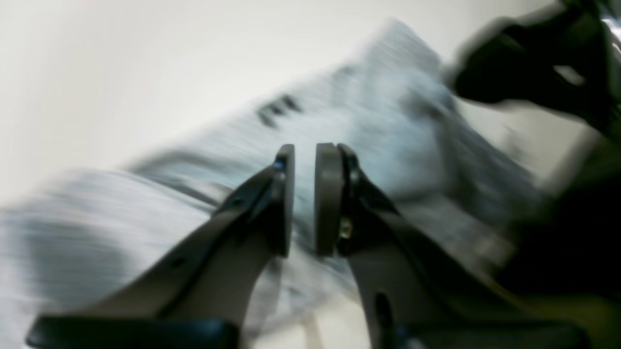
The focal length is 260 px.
Let me know the depth of point x=417, y=152. In meters, please. Roughly 0.229 metres from the viewpoint.
depth from camera for point x=482, y=259
In meters, please. About 0.212 metres.
What's the depth to point x=477, y=166? In meters, please. Maybe 0.235 metres.
Is point x=308, y=241 further away from the camera than point x=392, y=37? Nope
the depth at point x=519, y=166? In meters, please. I'd say 0.242 metres.
